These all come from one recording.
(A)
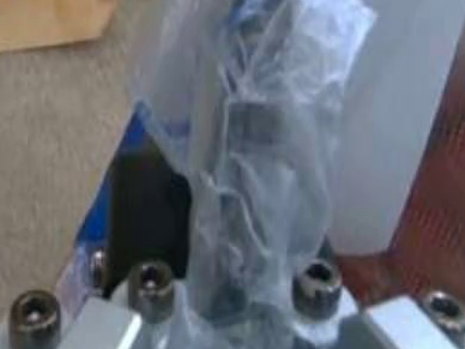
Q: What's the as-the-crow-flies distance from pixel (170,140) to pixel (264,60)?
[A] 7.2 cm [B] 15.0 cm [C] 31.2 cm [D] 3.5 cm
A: D
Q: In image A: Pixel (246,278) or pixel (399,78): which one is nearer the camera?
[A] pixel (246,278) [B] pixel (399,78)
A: A
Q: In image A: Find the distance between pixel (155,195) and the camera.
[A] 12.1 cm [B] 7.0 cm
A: A
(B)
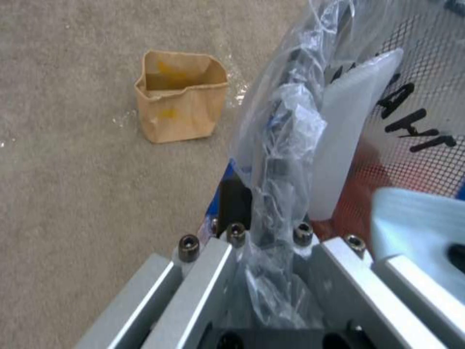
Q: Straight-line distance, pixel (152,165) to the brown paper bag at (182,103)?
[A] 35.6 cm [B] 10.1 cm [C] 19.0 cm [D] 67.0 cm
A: B
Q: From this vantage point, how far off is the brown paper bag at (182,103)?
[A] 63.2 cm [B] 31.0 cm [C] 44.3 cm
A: C
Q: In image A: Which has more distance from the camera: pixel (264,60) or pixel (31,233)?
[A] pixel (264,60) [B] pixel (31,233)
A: B
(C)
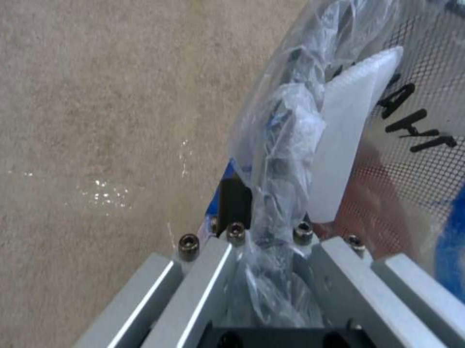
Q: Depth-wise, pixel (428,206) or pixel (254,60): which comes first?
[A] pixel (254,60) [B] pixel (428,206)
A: B
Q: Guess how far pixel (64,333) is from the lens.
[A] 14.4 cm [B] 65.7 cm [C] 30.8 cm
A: C
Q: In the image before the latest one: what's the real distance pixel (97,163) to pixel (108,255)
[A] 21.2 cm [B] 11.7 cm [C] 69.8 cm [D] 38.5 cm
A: B
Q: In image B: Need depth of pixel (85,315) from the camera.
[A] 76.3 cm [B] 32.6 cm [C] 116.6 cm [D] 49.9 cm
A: B
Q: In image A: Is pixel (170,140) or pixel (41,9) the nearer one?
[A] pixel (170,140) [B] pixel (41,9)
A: A
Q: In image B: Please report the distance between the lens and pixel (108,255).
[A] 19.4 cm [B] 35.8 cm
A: B
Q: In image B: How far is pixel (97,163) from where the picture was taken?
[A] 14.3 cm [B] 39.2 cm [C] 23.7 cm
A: B
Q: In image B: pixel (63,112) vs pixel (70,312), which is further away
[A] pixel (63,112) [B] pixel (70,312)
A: A
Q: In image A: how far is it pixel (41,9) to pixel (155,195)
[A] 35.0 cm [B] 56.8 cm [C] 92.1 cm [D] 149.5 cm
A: A
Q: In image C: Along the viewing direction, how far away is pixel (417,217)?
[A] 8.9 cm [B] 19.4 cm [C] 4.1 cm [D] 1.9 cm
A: B
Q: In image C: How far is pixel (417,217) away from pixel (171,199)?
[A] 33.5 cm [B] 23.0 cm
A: A
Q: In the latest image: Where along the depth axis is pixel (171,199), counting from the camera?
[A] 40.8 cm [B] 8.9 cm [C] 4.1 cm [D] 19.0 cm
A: A
